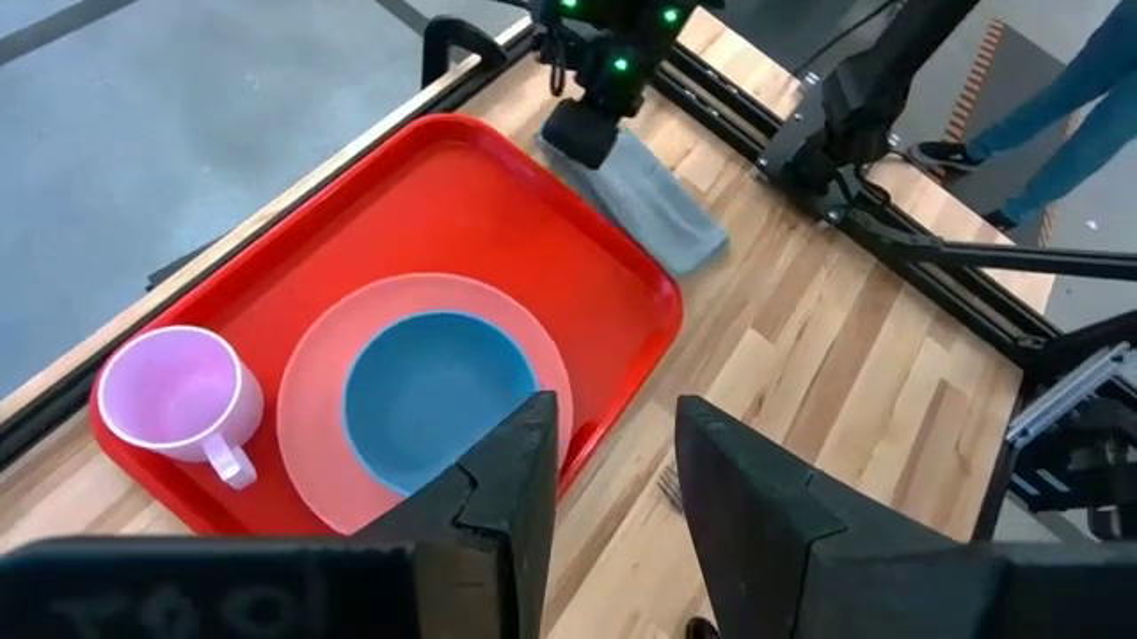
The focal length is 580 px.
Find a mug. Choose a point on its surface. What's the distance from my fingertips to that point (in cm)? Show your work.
Where the fingertips would meet: at (625, 424), depth ≈ 11.0 cm
Mug: at (166, 394), depth ≈ 44.3 cm
Forward = object depth - fingertip depth = 44.3 - 11.0 = 33.3 cm
Right of the fingertips ≈ -32.6 cm
Down from the fingertips ≈ 3.6 cm
Total distance = √(forward² + right² + down²) = √(33.3² + (-32.6)² + 3.6²) = 46.7 cm
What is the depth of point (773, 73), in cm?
80.0
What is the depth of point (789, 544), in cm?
6.9
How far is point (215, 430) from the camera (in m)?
0.39
